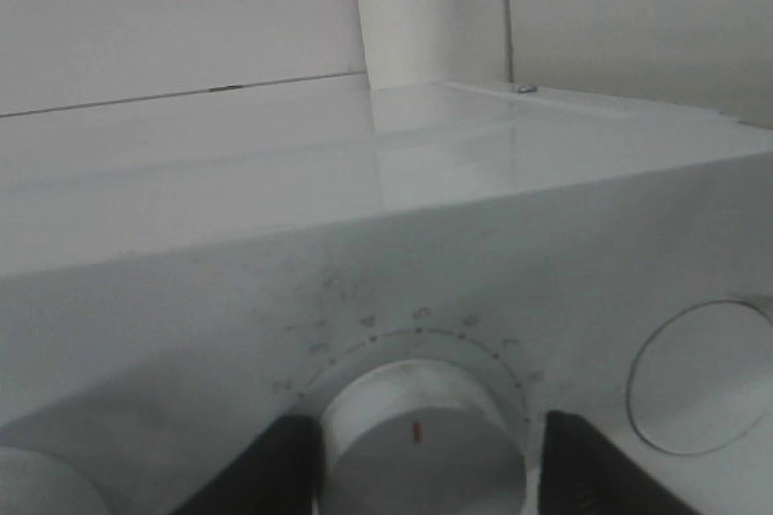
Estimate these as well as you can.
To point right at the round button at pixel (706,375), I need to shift 5.9 centimeters right and 0.7 centimeters up.
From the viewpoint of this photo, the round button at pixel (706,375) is 13.7 centimeters away.
